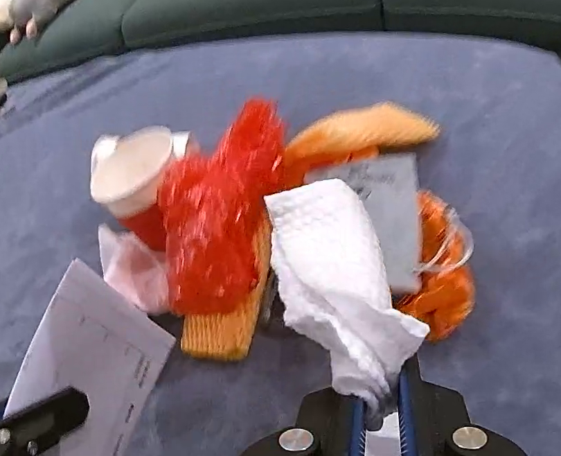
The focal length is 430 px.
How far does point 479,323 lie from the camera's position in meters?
0.244

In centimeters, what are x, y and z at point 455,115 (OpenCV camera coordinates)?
(15.9, -10.8, 36.8)

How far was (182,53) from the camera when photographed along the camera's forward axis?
0.586m

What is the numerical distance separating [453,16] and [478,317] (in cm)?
79.1

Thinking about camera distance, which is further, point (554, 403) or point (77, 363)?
point (554, 403)

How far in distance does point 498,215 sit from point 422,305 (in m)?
0.110

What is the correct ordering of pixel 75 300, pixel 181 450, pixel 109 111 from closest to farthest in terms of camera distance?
pixel 75 300
pixel 181 450
pixel 109 111

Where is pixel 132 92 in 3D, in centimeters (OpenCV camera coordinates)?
(-21.1, -18.3, 54.9)

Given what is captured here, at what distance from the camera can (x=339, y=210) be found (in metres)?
0.141

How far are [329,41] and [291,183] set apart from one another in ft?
0.952

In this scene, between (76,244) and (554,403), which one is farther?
(76,244)

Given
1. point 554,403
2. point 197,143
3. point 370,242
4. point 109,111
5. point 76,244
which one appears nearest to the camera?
point 370,242

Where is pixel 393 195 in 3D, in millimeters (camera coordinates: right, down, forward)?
(72, -21, 268)

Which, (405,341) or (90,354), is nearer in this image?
(405,341)

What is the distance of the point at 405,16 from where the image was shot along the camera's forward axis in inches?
33.02

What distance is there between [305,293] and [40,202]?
0.447m

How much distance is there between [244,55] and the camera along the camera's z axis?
53.1 centimetres

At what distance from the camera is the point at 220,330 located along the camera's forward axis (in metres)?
0.269

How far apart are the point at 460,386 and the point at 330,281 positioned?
0.157m

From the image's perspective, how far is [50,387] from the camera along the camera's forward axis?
0.534 ft

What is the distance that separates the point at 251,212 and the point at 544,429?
22.6cm

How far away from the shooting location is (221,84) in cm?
49.7

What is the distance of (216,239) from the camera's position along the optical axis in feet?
0.767
